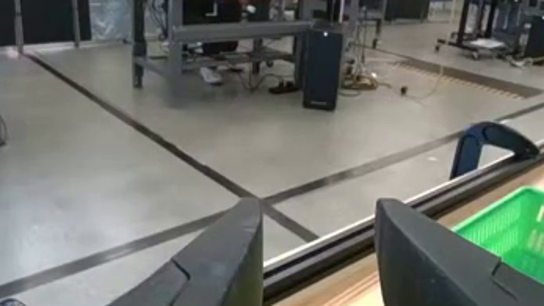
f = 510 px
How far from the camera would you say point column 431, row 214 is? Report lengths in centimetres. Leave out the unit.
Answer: 51.0
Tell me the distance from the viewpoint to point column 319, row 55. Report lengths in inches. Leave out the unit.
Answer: 146.2
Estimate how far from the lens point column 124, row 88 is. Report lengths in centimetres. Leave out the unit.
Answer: 395.6
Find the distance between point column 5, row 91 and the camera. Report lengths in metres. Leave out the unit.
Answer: 3.650
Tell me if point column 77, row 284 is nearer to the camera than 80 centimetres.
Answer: nope
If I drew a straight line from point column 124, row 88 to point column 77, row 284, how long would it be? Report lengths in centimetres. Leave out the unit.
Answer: 246.5
